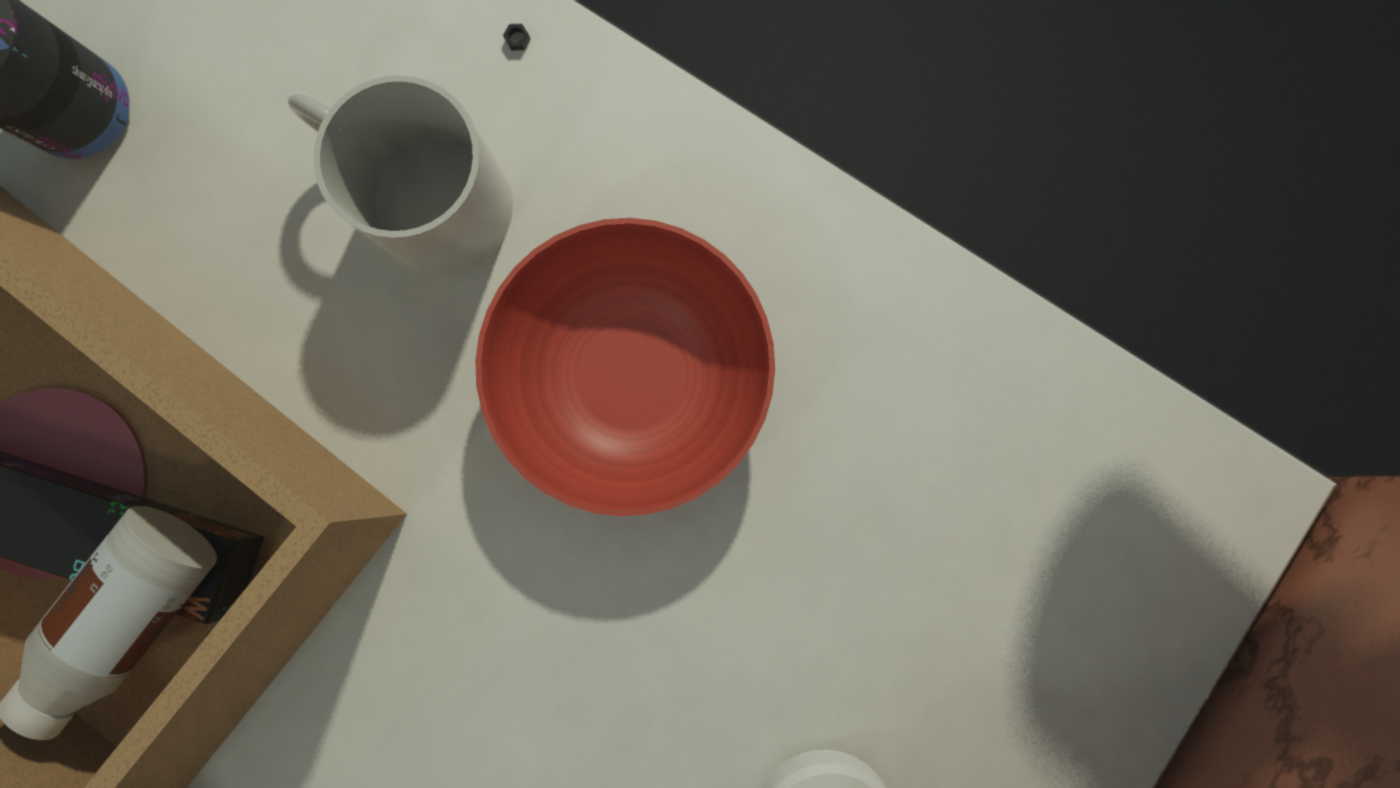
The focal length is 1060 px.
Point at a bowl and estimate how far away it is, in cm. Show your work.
Location: (625, 366)
Endpoints: (475, 367), (774, 367)
Span in the image = 774 - 475 = 299 px
Actual span: about 15.0 cm
Depth = focal length * actual span / span in the image = 1060 * 15.0 / 299 = 53.2 cm
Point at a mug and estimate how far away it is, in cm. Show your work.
Location: (410, 172)
Endpoints: (353, 89), (467, 268)
Span in the image = sqrt((467 - 353)^2 + (268 - 89)^2) = 212 px
Actual span: about 10.8 cm
Depth = focal length * actual span / span in the image = 1060 * 10.8 / 212 = 54.0 cm
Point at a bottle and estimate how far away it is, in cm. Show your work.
Location: (106, 619)
Endpoints: (60, 595), (140, 658)
Span in the image = sqrt((140 - 60)^2 + (658 - 595)^2) = 102 px
Actual span: about 4.6 cm
Depth = focal length * actual span / span in the image = 1060 * 4.6 / 102 = 47.8 cm
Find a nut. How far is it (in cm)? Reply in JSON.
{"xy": [513, 30], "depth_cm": 59.2}
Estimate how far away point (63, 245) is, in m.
0.57
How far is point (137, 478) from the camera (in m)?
0.57
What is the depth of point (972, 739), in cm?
56.4
